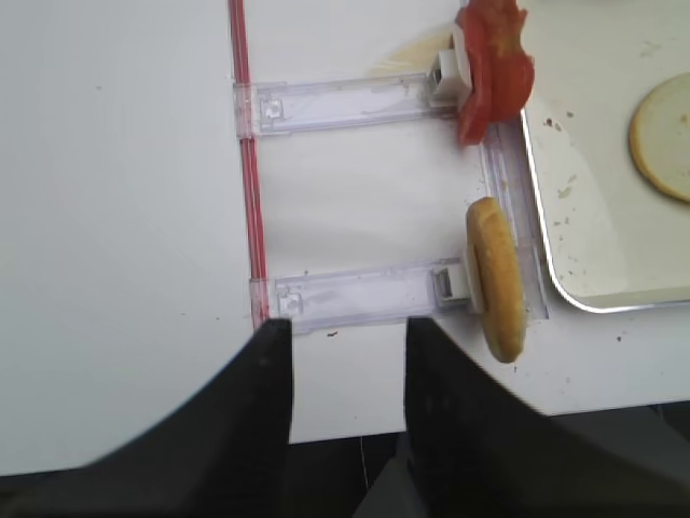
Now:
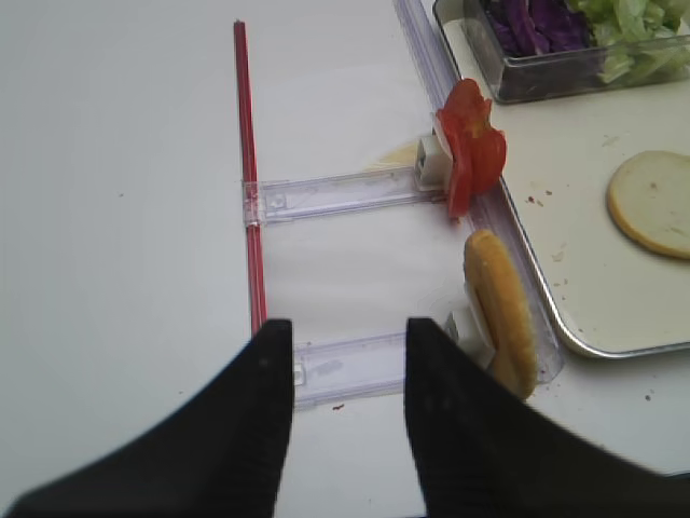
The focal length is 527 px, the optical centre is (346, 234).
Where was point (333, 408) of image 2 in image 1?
[327, 335]
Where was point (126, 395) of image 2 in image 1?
[133, 314]
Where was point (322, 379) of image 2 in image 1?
[318, 307]
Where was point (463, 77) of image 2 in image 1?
out of view
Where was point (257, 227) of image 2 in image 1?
[251, 140]
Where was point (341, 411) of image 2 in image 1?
[335, 338]
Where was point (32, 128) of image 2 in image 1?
out of view
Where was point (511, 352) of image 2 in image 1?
[500, 339]
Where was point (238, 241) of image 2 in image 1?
[231, 155]
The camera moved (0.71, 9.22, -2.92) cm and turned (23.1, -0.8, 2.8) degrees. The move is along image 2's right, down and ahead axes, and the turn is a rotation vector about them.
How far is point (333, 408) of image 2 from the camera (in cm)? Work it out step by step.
In image 1: (327, 335)
Lens distortion: small
Corrected for the turn = (327, 335) rotated by (-23.1, 0.8, -2.8) degrees = (343, 589)
Shift in y = 589 - 408 = 181 px
Pixels from centre = 589 - 234 = 355 px
Depth = (focal length · move down - pixels from centre · move ahead) / shift = (527 · 9.22 - 355 · (-2.92)) / 181 = (4858.94 - (-1036.6)) / 181 = 5895.54 / 181 = 32.6 cm
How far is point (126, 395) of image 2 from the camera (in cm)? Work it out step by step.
In image 1: (133, 314)
Lens distortion: small
Corrected for the turn = (133, 314) rotated by (-23.1, 0.8, -2.8) degrees = (118, 571)
Shift in y = 571 - 395 = 176 px
Pixels from centre = 571 - 234 = 337 px
Depth = (focal length · move down - pixels from centre · move ahead) / shift = (527 · 9.22 - 337 · (-2.92)) / 176 = (4858.94 - (-984.04)) / 176 = 5842.98 / 176 = 33.2 cm
